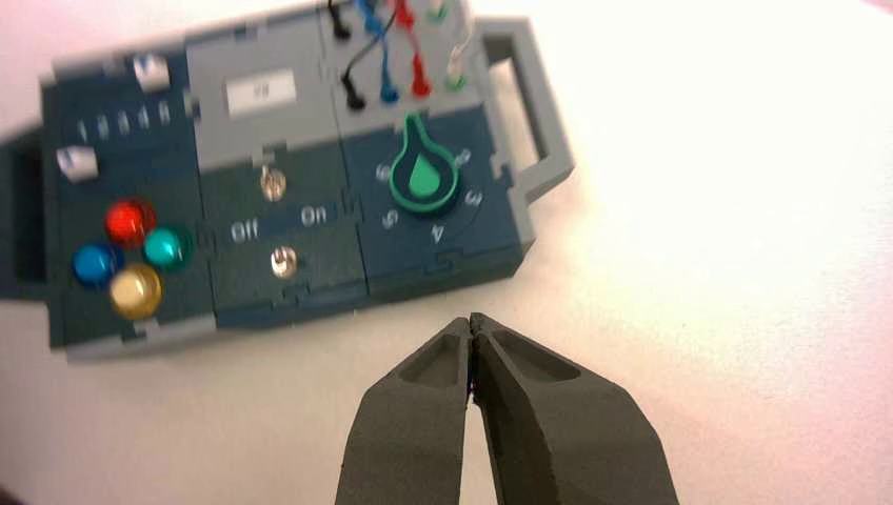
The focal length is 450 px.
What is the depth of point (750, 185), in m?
0.375
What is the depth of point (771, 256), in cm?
36.1
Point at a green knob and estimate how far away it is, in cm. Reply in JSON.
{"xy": [422, 170], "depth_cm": 27.3}
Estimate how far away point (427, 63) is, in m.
0.313
